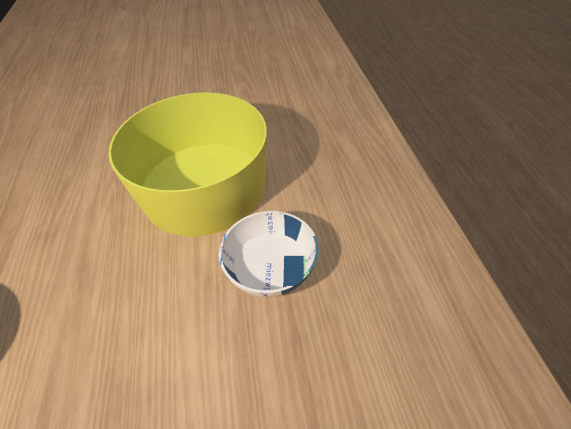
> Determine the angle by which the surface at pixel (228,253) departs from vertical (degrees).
21
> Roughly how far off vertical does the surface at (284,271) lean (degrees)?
90
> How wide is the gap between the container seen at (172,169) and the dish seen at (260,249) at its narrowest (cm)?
1.4
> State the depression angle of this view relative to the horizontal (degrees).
49
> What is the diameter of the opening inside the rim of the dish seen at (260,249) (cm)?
6.9
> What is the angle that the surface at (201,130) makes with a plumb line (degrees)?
7
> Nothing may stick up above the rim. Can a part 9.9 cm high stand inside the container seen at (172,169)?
No
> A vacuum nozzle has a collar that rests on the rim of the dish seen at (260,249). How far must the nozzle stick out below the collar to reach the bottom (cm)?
1.8
